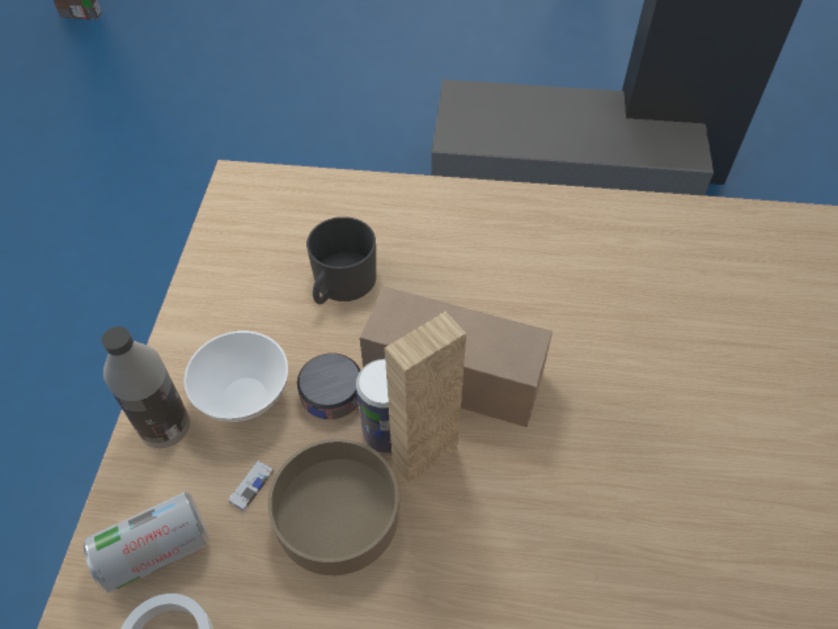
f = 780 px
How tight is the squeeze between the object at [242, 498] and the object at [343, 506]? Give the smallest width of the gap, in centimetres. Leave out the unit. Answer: 2.3
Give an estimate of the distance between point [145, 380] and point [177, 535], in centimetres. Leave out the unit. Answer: 17.5
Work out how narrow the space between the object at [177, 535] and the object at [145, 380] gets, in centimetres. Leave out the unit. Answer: 9.0
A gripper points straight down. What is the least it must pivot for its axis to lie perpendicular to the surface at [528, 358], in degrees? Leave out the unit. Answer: 0
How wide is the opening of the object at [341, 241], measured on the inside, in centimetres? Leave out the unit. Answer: 9.1
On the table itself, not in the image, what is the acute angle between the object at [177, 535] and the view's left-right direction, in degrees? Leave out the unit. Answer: 29
